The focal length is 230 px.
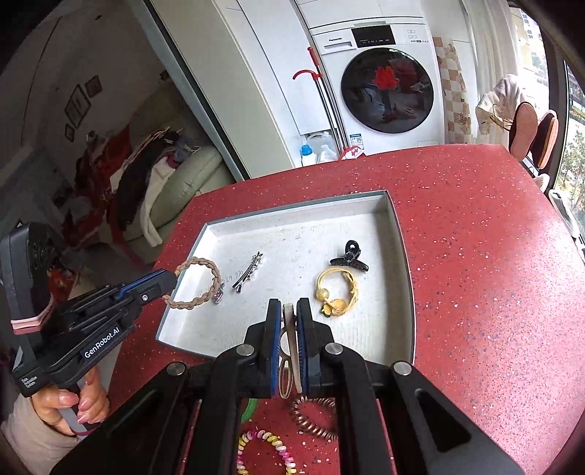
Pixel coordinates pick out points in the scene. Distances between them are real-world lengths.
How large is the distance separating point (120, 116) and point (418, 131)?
269.3 centimetres

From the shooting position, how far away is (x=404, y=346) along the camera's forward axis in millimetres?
165

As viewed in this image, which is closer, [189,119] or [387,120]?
[387,120]

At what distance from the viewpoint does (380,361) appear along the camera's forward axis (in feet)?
0.569

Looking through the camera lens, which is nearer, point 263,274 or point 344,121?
point 263,274

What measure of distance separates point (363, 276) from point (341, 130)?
102.6cm

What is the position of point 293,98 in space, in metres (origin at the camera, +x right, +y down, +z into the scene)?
(0.040, -0.832, 1.038)

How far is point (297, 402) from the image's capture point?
16.6 cm

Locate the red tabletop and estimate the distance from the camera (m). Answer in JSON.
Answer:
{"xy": [475, 255], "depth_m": 0.191}

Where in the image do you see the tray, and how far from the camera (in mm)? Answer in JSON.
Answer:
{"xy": [395, 227], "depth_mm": 228}

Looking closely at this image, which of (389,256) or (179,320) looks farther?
(179,320)

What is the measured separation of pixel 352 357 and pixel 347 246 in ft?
0.592

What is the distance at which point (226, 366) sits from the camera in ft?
0.226

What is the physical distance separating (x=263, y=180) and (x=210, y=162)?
2.327 feet

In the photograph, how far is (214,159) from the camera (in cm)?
105.4

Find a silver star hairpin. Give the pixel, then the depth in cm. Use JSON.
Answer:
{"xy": [248, 272], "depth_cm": 29.1}

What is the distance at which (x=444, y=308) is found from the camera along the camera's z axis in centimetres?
17.8

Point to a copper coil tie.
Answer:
[313,417]

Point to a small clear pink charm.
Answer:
(218,295)

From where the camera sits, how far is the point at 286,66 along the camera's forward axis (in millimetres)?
882

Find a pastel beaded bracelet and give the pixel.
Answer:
(266, 453)

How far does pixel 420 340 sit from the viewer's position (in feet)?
0.560

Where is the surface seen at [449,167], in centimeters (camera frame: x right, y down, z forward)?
(27.6, -13.9, 28.8)
